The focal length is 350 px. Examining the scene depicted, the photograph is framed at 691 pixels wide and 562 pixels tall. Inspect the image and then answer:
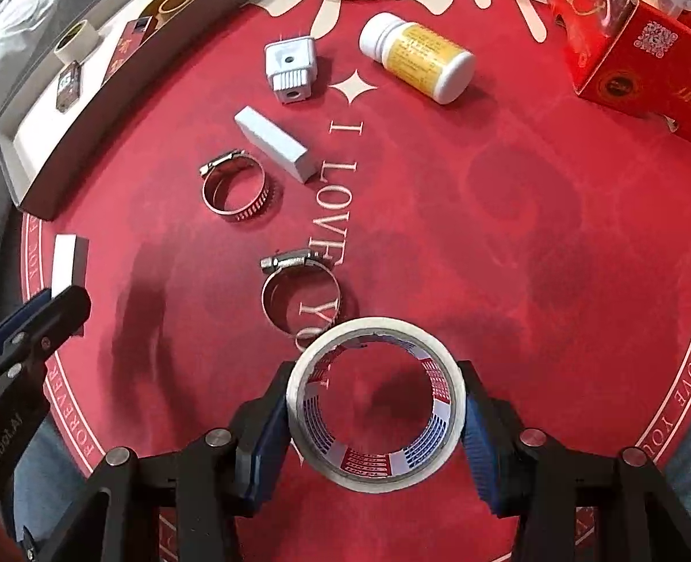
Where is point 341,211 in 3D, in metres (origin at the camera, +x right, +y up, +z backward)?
(-0.002, 0.034, -0.174)

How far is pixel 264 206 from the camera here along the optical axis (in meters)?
0.18

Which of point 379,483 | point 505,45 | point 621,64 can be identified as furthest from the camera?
point 505,45

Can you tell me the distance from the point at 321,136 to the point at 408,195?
0.06m

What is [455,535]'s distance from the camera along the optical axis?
0.14 metres

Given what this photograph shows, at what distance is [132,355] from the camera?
0.17 m

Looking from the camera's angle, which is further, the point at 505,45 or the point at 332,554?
the point at 505,45

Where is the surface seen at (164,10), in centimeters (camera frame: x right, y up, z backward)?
(-16.5, 23.4, -21.3)

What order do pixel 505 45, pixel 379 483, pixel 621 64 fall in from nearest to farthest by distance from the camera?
pixel 379 483, pixel 621 64, pixel 505 45

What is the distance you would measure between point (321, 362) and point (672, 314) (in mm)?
204

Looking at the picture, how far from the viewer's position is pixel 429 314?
0.525 ft

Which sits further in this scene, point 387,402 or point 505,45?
point 505,45

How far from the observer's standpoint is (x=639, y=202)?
6.21 inches

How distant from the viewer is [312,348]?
100 mm

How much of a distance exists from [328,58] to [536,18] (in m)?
0.17

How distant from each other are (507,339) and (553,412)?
0.151ft

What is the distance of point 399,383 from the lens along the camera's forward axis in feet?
0.51

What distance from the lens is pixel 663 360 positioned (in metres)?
0.14

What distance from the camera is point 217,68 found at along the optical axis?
206 mm

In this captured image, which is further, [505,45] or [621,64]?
[505,45]

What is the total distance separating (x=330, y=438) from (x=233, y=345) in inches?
3.05

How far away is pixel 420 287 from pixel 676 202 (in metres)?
0.19

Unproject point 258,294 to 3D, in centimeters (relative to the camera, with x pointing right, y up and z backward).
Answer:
(-4.3, -0.6, -17.1)
